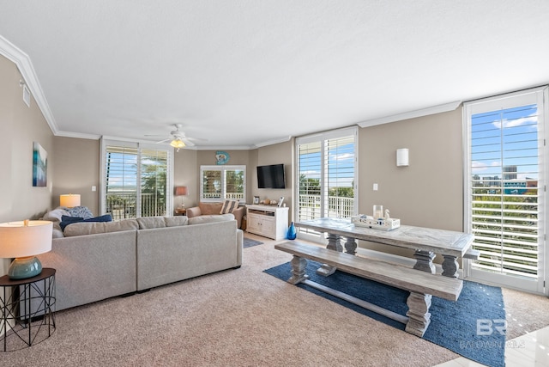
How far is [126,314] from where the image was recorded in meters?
2.37

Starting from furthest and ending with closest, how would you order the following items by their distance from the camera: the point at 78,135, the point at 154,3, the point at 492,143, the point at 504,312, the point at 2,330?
1. the point at 78,135
2. the point at 492,143
3. the point at 504,312
4. the point at 2,330
5. the point at 154,3

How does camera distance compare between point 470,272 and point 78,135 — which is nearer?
point 470,272

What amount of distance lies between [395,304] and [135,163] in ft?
21.3

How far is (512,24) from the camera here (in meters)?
1.76

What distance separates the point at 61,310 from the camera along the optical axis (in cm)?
239

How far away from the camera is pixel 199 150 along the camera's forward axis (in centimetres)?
742

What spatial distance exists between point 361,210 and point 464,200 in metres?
1.60

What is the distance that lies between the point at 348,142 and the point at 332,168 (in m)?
0.62

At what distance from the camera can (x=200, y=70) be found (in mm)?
2525

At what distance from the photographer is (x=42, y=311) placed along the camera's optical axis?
87.4 inches

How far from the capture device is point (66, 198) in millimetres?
4805

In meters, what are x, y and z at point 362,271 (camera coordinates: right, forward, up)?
(0.89, 2.43, -0.89)

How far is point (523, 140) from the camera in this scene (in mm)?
2896

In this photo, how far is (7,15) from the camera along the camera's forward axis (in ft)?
5.49

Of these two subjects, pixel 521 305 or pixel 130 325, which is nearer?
pixel 130 325

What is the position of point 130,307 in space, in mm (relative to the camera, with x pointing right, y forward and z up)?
(-1502, 2502, -1291)

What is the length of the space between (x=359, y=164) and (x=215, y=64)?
3.21m

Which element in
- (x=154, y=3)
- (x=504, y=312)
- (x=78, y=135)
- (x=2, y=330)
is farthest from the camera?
(x=78, y=135)

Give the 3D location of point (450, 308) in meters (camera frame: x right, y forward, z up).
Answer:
(1.85, 2.51, -1.30)

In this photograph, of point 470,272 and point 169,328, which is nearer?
point 169,328

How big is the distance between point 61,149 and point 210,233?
4626mm

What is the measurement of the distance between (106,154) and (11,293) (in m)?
4.51
